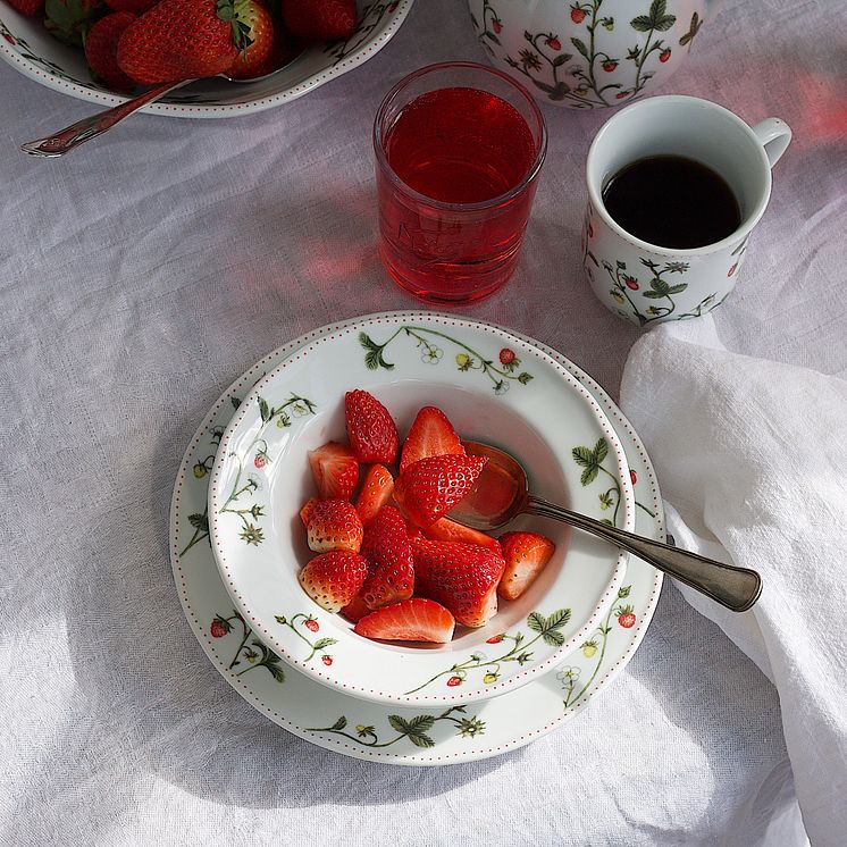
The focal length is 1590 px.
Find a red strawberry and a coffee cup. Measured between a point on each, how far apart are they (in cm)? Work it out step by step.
Red strawberry: pixel (409, 622), depth ≈ 71.9 cm
Coffee cup: pixel (676, 268), depth ≈ 75.7 cm
Offset across the image ≈ 20.8 cm
Depth offset = 75.7 − 71.9 = 3.8 cm
Distance = √(offset across the image² + depth offset²) = √(20.8² + 3.8²) = 21.1 cm
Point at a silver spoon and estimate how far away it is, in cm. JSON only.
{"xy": [645, 548], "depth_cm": 71.4}
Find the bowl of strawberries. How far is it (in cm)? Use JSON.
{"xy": [392, 500], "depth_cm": 75.9}
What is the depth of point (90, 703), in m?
0.759
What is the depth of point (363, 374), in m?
0.761
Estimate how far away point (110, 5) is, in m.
0.814
